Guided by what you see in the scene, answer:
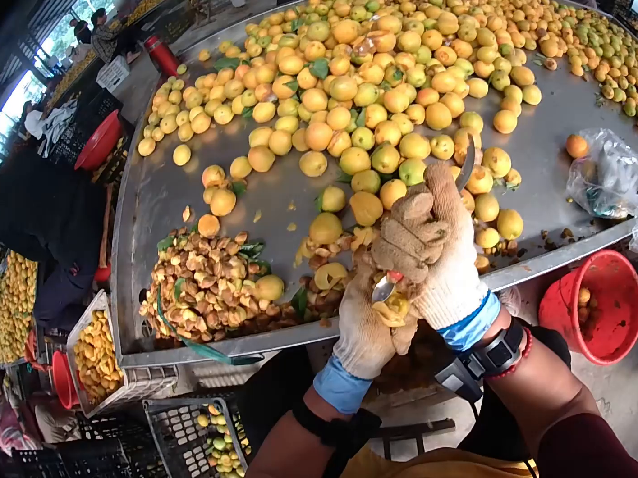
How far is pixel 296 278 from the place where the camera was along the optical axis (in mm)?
452

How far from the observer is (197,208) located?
589 millimetres

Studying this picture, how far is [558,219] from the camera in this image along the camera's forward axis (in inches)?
14.39

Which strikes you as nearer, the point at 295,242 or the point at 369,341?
the point at 369,341

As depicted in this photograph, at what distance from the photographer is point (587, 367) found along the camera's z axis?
1.678 feet

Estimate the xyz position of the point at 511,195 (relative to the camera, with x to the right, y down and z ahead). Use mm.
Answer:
(333, -83, 397)

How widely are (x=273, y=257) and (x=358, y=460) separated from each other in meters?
0.364

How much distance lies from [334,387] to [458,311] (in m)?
0.150

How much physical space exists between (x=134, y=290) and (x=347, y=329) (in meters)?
0.558

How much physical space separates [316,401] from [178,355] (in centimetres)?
27.9

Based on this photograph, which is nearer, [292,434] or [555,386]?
[555,386]

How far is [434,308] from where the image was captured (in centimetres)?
23.2

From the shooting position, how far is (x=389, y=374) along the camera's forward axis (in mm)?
579

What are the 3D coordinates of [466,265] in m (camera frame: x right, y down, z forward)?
(0.128, 0.022, 0.217)

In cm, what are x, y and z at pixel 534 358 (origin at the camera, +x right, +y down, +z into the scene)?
(20.6, 11.7, 19.1)

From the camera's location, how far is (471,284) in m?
0.219

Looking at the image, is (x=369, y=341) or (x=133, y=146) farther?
(x=133, y=146)

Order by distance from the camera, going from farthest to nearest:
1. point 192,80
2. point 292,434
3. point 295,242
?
point 192,80 → point 295,242 → point 292,434

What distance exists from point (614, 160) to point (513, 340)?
474 mm

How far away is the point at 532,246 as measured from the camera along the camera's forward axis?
1.165ft

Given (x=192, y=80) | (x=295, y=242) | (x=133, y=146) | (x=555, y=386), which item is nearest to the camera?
(x=555, y=386)

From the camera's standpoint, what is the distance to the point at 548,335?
267mm

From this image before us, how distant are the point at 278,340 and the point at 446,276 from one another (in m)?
0.249
